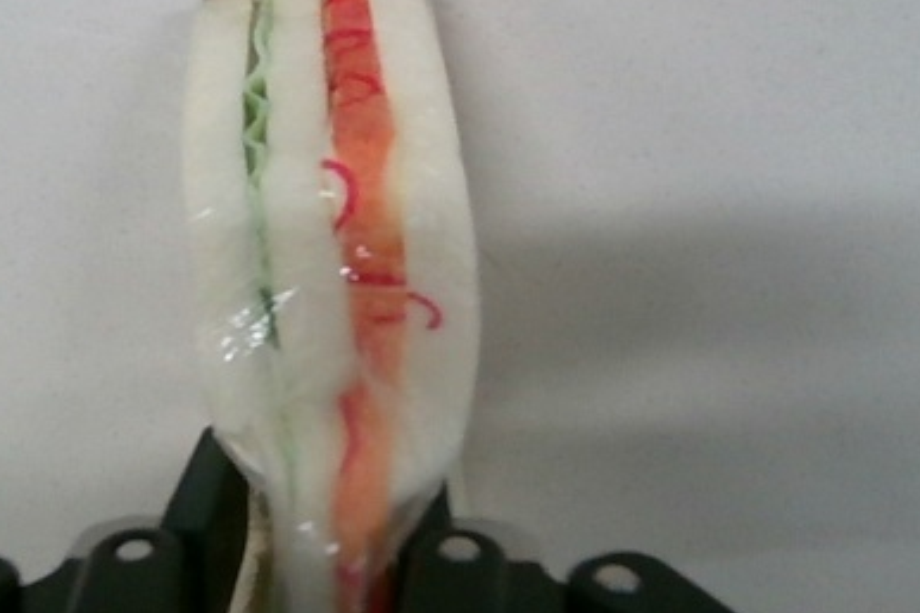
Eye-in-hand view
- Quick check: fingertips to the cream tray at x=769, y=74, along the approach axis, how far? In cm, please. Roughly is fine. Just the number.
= 6
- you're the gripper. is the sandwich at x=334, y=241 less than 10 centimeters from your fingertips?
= Yes.
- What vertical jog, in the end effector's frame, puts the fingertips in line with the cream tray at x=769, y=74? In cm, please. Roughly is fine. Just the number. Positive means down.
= -7
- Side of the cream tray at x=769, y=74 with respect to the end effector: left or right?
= right
